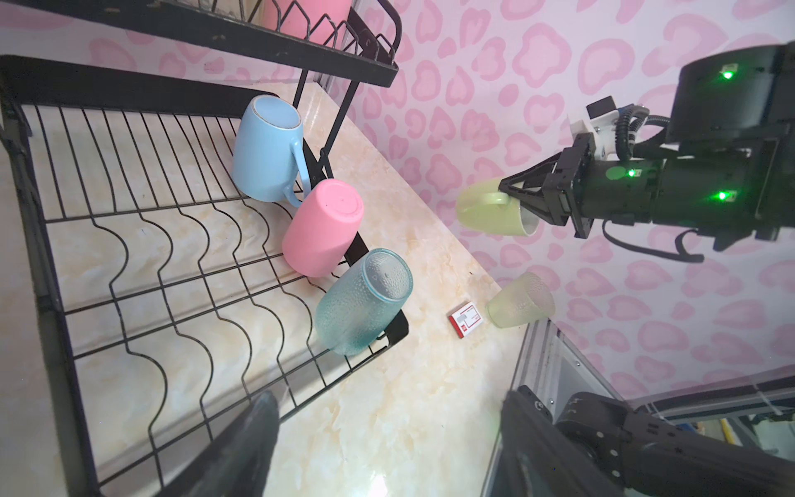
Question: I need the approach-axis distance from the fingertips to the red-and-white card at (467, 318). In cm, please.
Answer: 32.2 cm

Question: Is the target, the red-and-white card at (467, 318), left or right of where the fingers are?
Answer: right

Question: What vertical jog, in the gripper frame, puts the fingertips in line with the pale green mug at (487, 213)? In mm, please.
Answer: 44 mm down

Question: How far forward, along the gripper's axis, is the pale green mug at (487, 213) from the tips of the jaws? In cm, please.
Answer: 29.5 cm

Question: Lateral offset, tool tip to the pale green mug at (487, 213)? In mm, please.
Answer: 135 mm right

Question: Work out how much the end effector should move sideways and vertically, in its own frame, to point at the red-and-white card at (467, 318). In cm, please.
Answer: 14.0 cm right / 23.8 cm down

